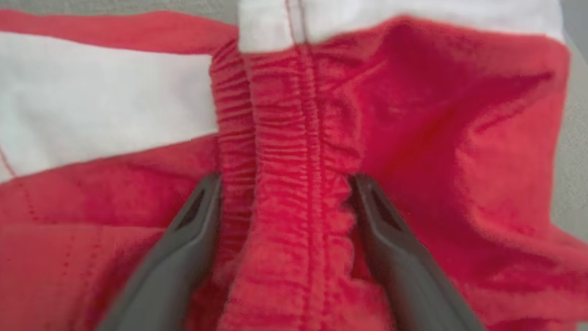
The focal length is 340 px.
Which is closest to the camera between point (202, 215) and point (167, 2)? The nearer one is point (202, 215).
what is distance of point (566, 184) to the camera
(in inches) Approximately 8.9 inches.
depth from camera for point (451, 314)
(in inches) The depth is 2.5 inches.
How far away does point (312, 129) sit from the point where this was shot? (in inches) 3.7 inches.
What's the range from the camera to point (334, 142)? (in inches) Estimated at 3.8 inches.
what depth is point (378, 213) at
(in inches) Depth: 3.6 inches.
